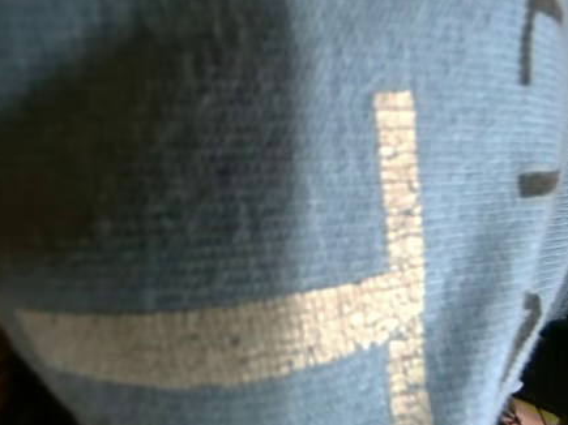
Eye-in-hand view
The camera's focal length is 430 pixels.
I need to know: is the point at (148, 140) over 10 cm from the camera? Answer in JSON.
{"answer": false}

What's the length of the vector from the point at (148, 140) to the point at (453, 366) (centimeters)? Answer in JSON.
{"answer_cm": 5.7}

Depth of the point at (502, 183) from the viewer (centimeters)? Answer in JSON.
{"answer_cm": 6.8}

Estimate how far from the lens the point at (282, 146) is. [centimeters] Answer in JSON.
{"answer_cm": 5.4}

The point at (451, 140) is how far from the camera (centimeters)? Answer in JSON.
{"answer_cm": 6.2}

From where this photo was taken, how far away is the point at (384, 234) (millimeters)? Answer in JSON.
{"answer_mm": 60}

